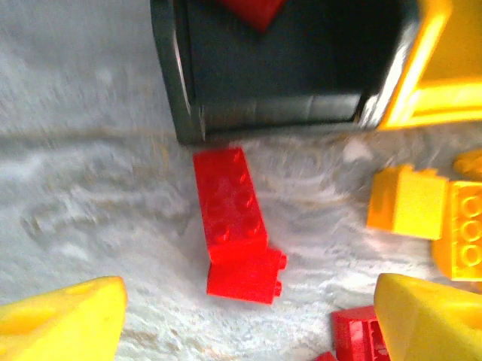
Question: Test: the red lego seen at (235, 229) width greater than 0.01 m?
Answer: Yes.

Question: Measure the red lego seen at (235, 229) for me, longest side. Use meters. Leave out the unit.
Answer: 0.065

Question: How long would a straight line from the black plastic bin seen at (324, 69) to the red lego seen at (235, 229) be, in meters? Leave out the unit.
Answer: 0.130

